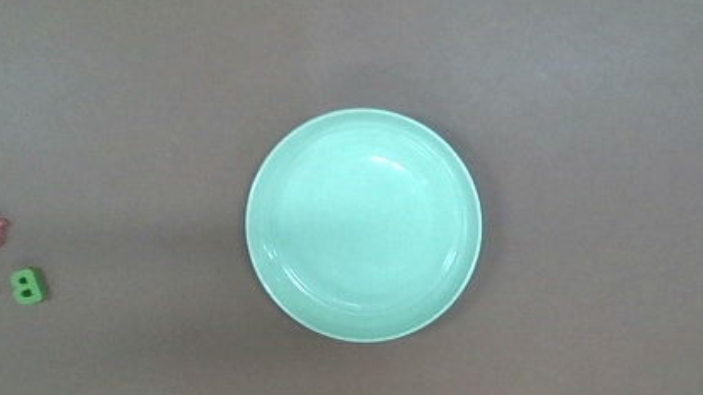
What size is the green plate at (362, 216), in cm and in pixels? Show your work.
Physical size ~ 19.6 cm
Edges: (280, 143), (445, 307)
Size in pixels = sqrt((445 - 280)**2 + (307 - 143)**2) = 233 px
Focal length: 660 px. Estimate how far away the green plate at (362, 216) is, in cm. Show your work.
Distance = focal length * physical size / size in pixels = 660 * 19.6 / 233 = 55.5 cm
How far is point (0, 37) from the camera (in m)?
0.551
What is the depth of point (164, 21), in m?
0.545
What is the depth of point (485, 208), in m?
0.568
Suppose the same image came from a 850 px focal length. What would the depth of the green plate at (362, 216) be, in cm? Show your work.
Distance = focal length * physical size / size in pixels = 850 * 19.6 / 233 = 71.5 cm
